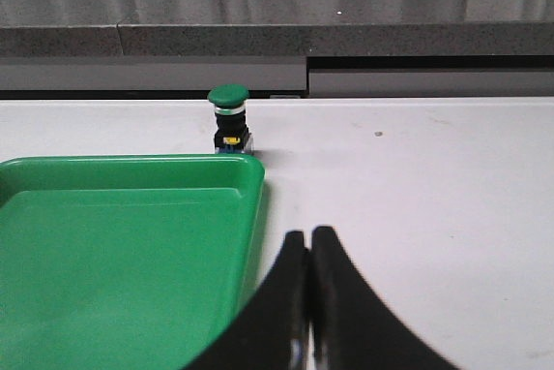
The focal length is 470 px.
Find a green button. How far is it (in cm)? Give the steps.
Position in the image: (230, 95)
Edges: (208, 95), (247, 95)
Size in the image = 247 - 208 = 39 px
Real size ≈ 3.6 cm
Depth = focal length × real size / size in the image = 470 × 3.6 / 39 = 43.4 cm
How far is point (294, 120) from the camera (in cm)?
55.4
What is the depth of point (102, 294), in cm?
33.4
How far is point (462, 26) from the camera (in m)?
0.55
